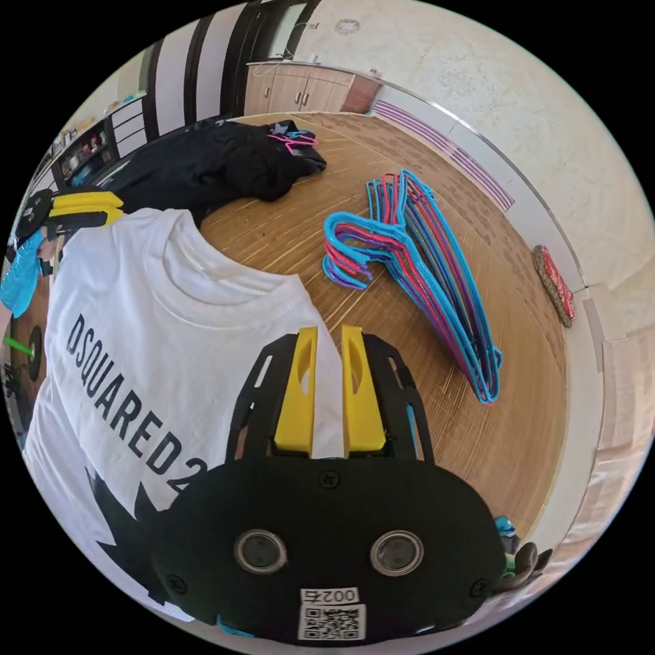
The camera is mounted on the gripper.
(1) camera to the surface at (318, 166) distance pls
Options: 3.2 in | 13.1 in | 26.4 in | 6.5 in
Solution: 13.1 in
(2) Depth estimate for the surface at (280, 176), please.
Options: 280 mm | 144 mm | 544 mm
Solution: 280 mm
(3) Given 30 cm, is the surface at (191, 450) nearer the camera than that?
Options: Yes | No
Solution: Yes
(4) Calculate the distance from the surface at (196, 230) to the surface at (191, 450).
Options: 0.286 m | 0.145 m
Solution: 0.286 m
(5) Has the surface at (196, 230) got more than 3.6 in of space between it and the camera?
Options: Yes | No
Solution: Yes
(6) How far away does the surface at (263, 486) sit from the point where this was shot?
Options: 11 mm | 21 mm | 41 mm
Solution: 41 mm
